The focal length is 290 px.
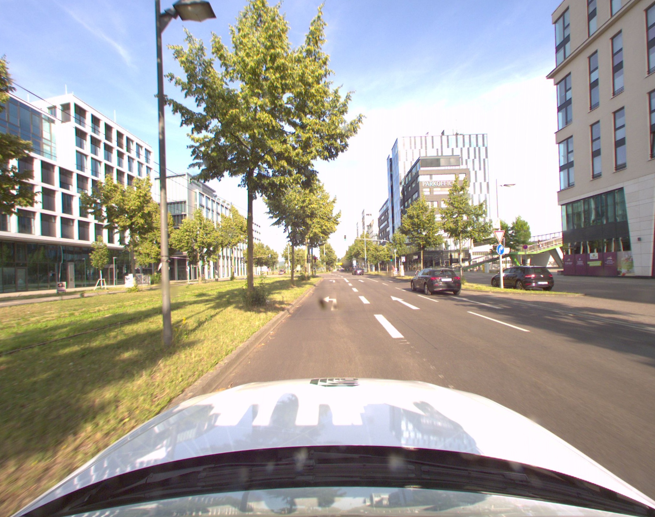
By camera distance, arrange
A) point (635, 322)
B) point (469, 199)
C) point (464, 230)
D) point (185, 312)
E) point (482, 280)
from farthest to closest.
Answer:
point (482, 280) > point (464, 230) > point (469, 199) > point (185, 312) > point (635, 322)

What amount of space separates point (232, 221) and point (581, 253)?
38932 millimetres

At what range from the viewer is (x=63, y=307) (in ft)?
43.8

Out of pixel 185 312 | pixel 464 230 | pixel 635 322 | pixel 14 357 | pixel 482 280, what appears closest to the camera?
pixel 14 357

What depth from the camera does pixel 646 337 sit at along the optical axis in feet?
19.8

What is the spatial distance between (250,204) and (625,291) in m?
18.7

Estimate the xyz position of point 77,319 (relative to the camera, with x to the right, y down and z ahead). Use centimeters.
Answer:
(-797, 191, 940)

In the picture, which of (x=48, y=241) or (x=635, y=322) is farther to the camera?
(x=48, y=241)

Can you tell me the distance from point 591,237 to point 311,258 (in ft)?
95.8

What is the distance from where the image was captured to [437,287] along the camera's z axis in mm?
14534

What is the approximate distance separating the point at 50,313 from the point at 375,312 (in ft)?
41.3

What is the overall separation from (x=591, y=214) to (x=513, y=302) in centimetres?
2048

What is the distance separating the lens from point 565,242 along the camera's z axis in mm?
27930

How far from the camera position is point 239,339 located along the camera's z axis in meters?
5.57

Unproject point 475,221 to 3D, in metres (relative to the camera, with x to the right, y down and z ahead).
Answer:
(10.41, -2.52, 20.62)

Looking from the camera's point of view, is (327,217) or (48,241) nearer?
(327,217)

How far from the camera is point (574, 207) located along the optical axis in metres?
26.8

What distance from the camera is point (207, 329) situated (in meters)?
6.69

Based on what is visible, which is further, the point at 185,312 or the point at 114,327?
the point at 185,312

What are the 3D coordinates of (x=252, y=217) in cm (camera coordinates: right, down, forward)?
(-270, -145, 1072)

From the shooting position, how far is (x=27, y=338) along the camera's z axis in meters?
6.73

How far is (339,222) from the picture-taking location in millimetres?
31639

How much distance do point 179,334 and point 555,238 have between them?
2560 inches
